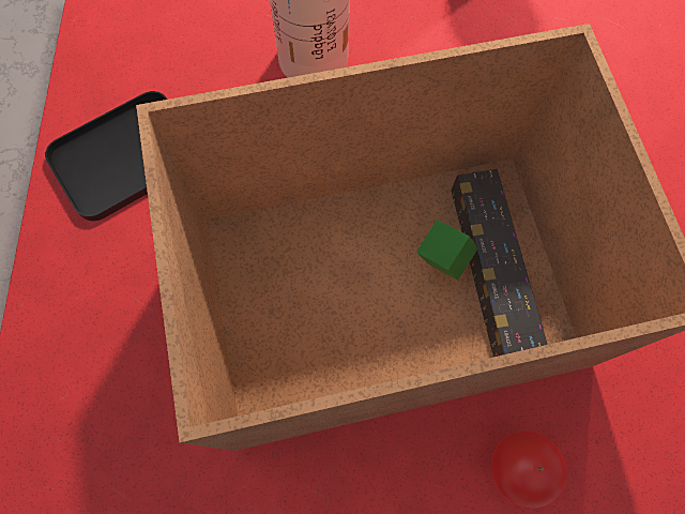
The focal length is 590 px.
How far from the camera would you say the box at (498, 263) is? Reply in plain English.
Roughly 61.3 centimeters.
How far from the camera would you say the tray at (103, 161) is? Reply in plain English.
Roughly 69.5 centimeters.
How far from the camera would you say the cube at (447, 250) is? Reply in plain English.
Roughly 58.9 centimeters.
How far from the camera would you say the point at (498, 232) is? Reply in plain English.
Roughly 62.5 centimeters.
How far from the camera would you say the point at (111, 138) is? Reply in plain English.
Roughly 70.5 centimeters.
